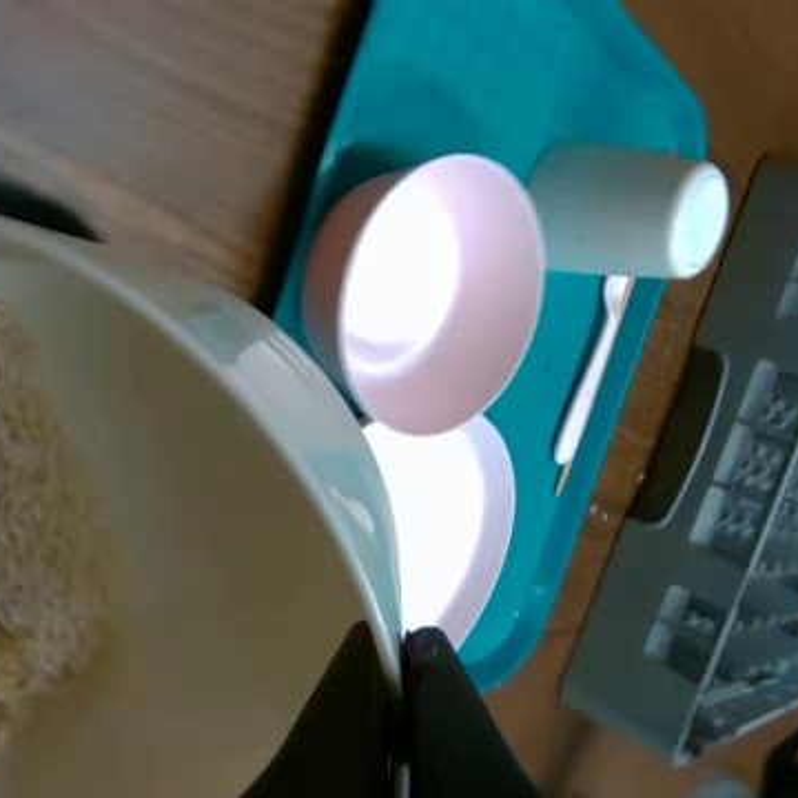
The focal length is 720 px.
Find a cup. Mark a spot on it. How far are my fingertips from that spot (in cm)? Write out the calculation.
Where the fingertips would meet: pixel (390, 656), depth: about 9.5 cm
Cup: pixel (632, 207), depth: about 35.3 cm
Forward = object depth - fingertip depth = 35.3 - 9.5 = 25.8 cm
Right of the fingertips: about 11.6 cm
Down from the fingertips: about -12.9 cm
Distance = sqrt(forward^2 + right^2 + down^2) = sqrt(25.8^2 + 11.6^2 + (-12.9)^2) = 31.1 cm
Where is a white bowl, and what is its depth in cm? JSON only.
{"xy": [451, 484], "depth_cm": 40.4}
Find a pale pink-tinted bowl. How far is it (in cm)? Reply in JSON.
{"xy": [446, 211], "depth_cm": 32.7}
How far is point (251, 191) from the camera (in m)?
0.279
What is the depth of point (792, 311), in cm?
55.1
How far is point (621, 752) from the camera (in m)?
0.755
